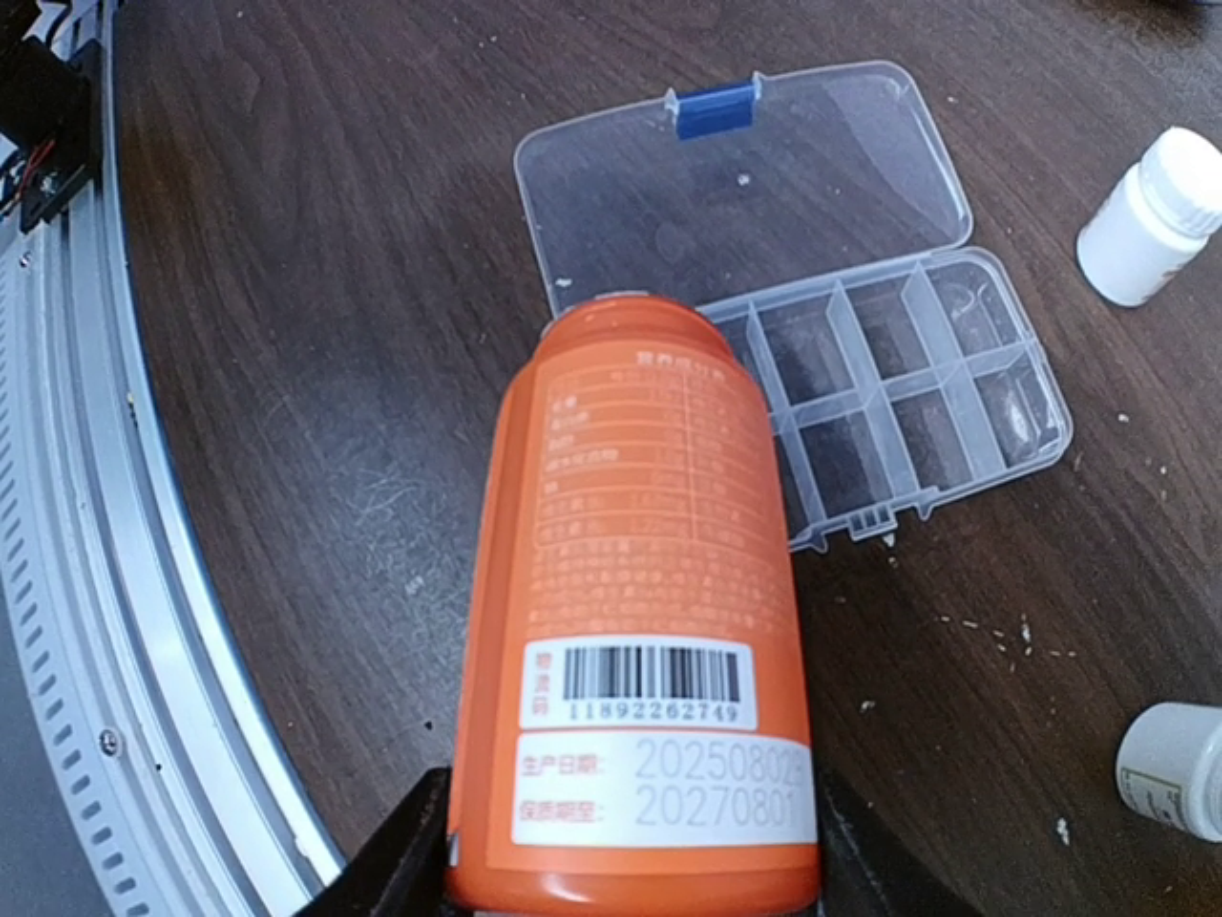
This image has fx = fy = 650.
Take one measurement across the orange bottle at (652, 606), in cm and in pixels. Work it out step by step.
Physical size ≈ 4.4 cm
Opposite edges: (474, 606), (795, 606)
Size in the image = 795 − 474 = 321 px
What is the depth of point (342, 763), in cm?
16.6
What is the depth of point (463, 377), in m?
0.191
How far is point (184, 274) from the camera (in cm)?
22.4
